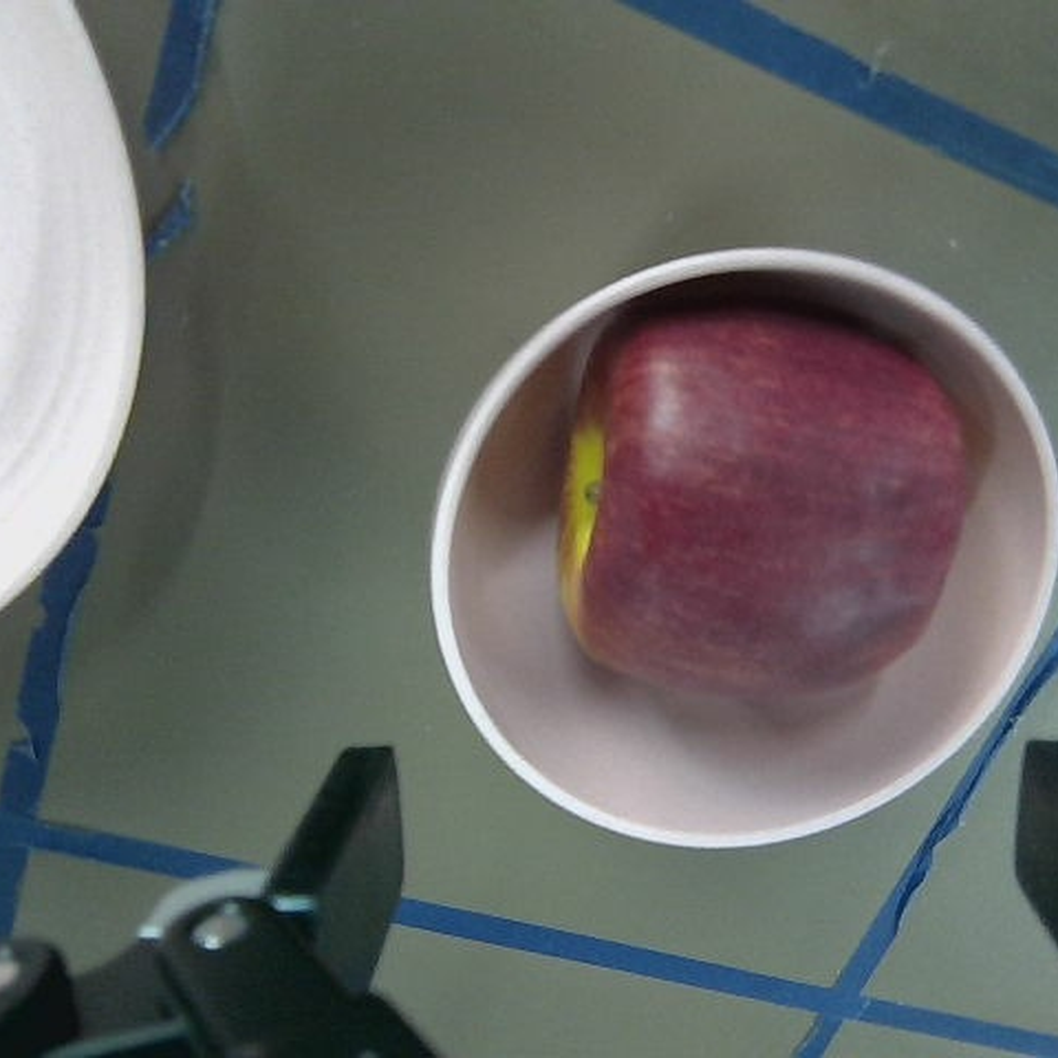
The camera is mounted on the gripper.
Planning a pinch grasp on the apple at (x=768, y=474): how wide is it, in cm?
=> 7.6 cm.
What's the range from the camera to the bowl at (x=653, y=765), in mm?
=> 227 mm.
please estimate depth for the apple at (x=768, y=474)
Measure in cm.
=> 18.4 cm.
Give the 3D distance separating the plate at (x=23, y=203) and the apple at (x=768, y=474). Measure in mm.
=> 153 mm.
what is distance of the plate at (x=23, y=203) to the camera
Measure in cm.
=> 19.9 cm.
